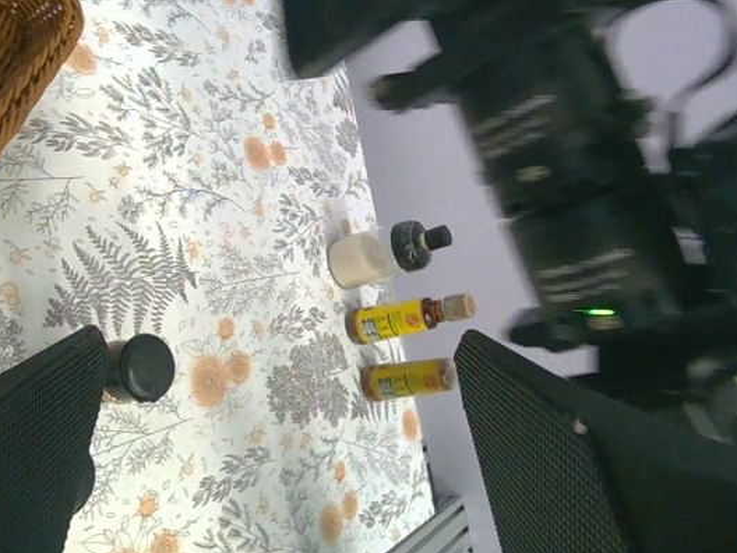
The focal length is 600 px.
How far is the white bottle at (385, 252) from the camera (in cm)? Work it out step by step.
Actual size ~ 14.8 cm
Edge pixels: (329, 267), (449, 236)
Apparent size = sqrt((449 - 329)**2 + (267 - 236)**2) = 124 px
Depth = focal length * actual size / apparent size = 600 * 14.8 / 124 = 71.6 cm
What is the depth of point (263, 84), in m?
0.71
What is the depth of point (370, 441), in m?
0.72
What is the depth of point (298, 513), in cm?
59.1
